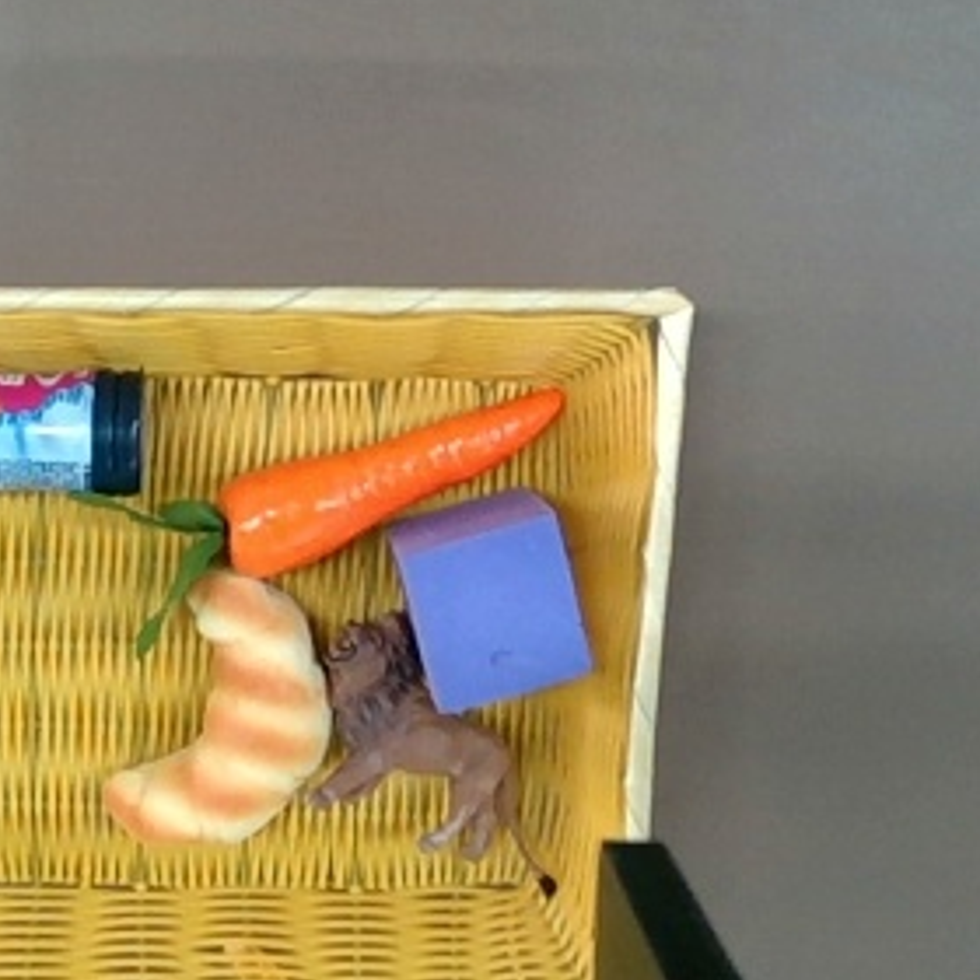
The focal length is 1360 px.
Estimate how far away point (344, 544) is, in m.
0.545
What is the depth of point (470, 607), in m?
0.496
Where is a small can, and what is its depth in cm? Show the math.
Position in the image: (19, 432)
Edges: (33, 376), (33, 488)
Size in pixels = 488 − 376 = 112 px
Actual size ≈ 4.1 cm
Depth = focal length × actual size / size in pixels = 1360 × 4.1 / 112 = 49.8 cm
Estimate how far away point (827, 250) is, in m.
0.547
